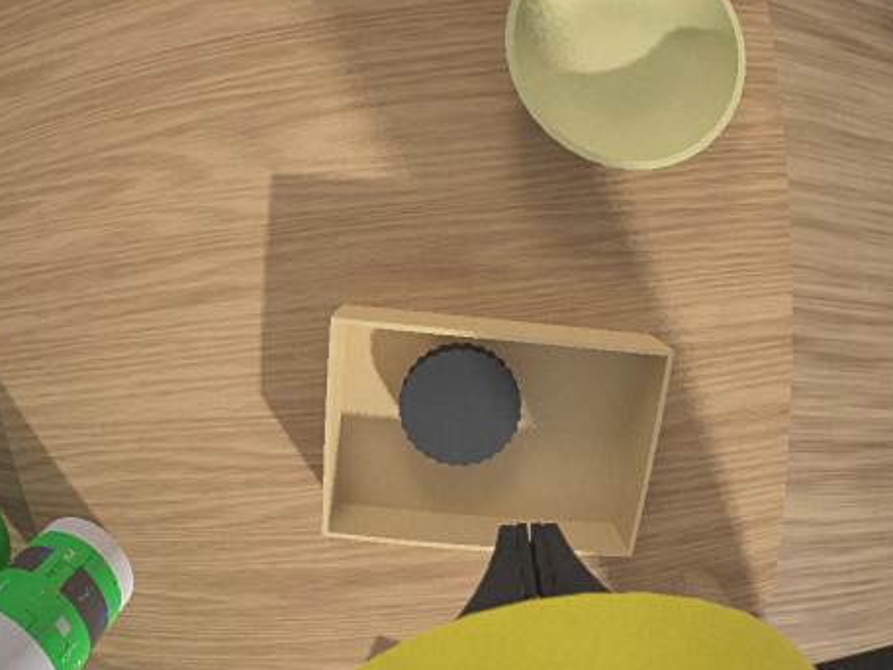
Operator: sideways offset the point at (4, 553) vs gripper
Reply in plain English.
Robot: 0.240 m left to line up with the point at (4, 553).
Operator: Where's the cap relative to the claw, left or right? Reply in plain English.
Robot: Left, I think.
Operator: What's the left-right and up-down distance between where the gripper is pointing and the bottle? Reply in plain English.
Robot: 0.183 m left and 0.080 m down should do it.
